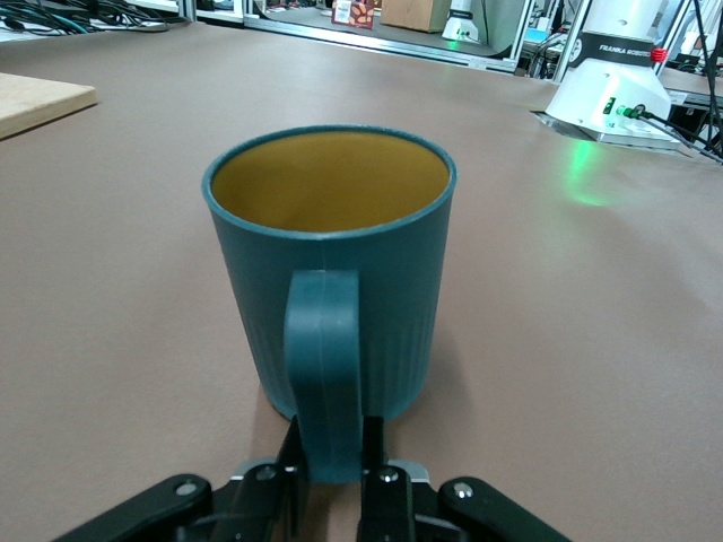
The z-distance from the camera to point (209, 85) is 66.2 cm.
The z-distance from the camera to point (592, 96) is 73.5 cm.
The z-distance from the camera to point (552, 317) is 26.5 cm.
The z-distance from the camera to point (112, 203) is 31.2 cm.
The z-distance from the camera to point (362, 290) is 11.8 cm.
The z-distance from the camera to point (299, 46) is 117.7 cm.
